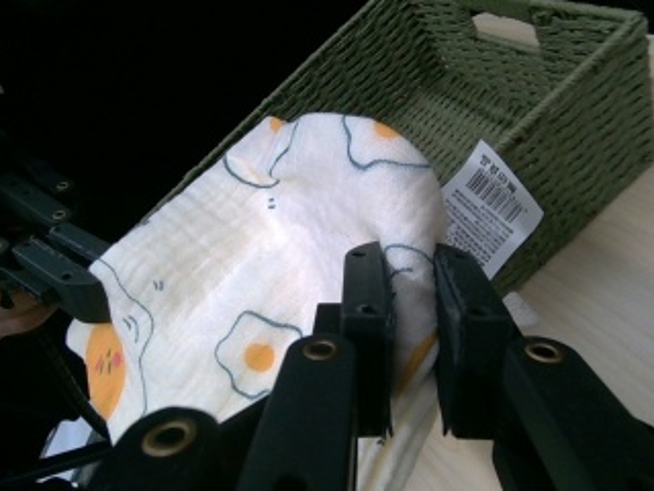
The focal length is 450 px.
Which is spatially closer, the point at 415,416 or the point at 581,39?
the point at 415,416

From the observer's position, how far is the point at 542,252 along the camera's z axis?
0.303 meters

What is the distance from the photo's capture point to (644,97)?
0.872ft

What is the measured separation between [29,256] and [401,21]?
399 mm

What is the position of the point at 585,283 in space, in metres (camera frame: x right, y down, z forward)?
(0.178, 0.026, 0.291)

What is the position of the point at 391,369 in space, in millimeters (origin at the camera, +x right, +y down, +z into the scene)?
(13, 24, 87)

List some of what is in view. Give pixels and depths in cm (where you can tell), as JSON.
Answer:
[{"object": "green woven basket", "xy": [544, 93]}, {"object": "white barcode tag", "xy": [489, 205]}, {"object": "cloth", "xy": [266, 277], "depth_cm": 15.2}]

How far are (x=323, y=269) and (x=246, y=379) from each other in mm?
38

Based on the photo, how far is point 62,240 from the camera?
0.197 metres

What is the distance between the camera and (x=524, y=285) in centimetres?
31.5

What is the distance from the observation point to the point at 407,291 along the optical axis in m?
0.096

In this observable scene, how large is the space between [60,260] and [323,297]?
0.380ft

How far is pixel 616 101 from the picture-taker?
0.849ft

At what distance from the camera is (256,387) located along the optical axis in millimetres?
122

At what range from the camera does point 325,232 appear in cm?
14.5

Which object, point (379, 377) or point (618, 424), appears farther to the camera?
point (379, 377)

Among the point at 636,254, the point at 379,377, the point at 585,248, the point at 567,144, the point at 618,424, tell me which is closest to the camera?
the point at 618,424

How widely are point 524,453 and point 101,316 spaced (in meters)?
0.161
